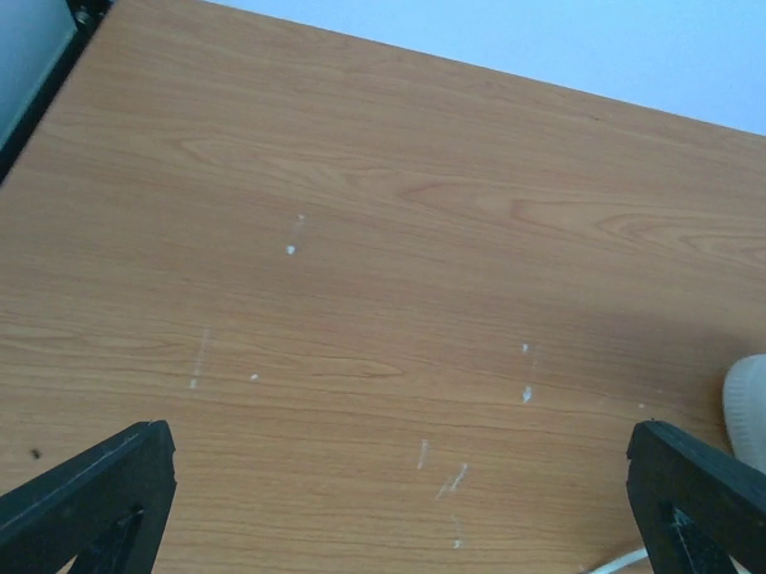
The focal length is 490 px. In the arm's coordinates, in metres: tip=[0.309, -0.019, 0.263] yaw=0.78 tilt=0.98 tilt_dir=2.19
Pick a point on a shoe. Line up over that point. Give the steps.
Shoe: pixel (764, 385)
Where the gripper would land: (311, 525)
Gap right in the image ≈ 0.340 m
Gap up in the image ≈ 0.097 m
Image right, in the arm's axes = (cos(yaw), sin(yaw)) = (cos(0.78), sin(0.78)) = (0.711, 0.703)
Image up, in the arm's axes = (-sin(yaw), cos(yaw)) = (-0.703, 0.711)
Move = gap right × image right + gap up × image up = 0.340 × (0.711, 0.703) + 0.097 × (-0.703, 0.711) = (0.174, 0.308) m
New position = tip + move = (0.309, -0.019) + (0.174, 0.308) = (0.483, 0.289) m
Distance to move = √(0.174² + 0.308²) = 0.354 m
Lined up already (within 0.02 m)? 0.354 ≥ 0.02, so no
